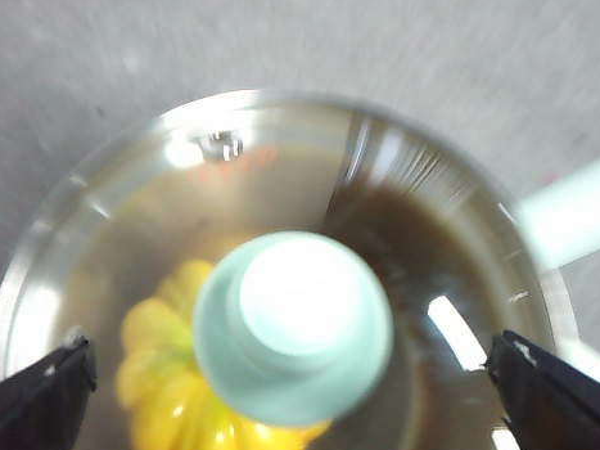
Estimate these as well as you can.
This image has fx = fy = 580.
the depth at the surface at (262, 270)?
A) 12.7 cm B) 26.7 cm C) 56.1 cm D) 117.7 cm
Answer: A
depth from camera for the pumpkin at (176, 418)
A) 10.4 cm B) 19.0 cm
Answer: B
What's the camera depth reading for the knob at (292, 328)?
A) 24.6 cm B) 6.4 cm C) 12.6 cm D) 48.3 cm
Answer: C
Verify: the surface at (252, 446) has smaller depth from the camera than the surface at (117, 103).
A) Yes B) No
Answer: A
